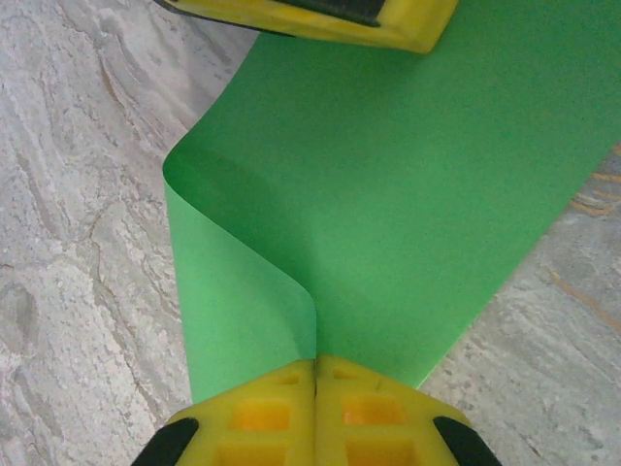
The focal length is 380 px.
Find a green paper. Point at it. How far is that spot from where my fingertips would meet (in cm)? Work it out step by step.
Where the fingertips would meet: pixel (316, 377), depth ≈ 9.3 cm
Green paper: pixel (389, 182), depth ≈ 9.9 cm
Forward = object depth - fingertip depth = 9.9 - 9.3 = 0.6 cm
Right of the fingertips ≈ 1.9 cm
Down from the fingertips ≈ -4.9 cm
Straight-line distance = √(forward² + right² + down²) = √(0.6² + 1.9² + (-4.9)²) = 5.3 cm
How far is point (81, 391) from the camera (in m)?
0.145
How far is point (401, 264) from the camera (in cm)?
9.7
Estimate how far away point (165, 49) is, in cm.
13.4
